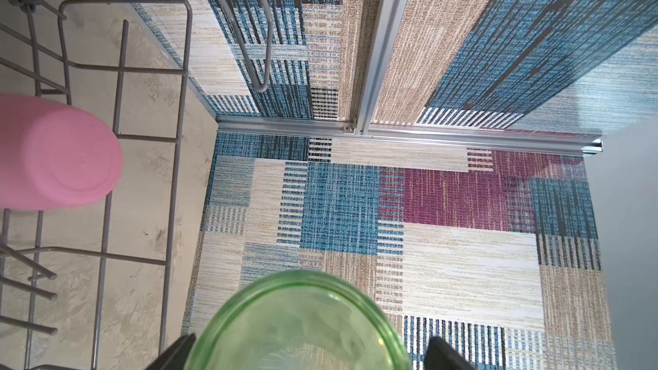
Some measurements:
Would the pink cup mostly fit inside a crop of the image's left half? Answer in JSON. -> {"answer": "yes"}
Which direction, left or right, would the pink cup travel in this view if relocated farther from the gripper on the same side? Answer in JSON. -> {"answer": "left"}
